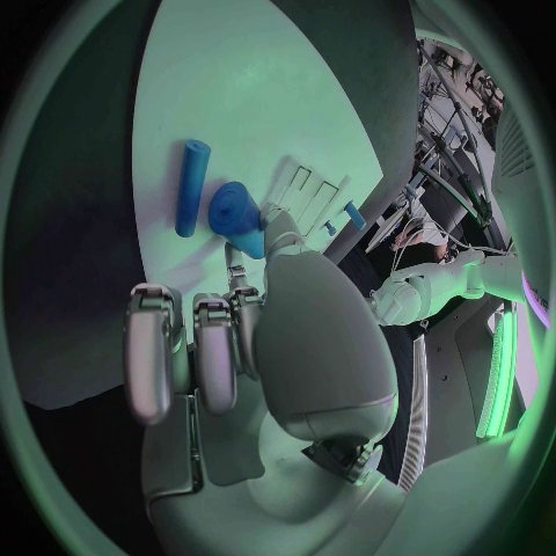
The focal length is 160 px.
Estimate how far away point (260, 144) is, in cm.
9.4
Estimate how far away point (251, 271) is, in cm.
22.1
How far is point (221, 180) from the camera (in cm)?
9.8
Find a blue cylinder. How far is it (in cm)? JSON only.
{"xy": [190, 185], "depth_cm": 7.4}
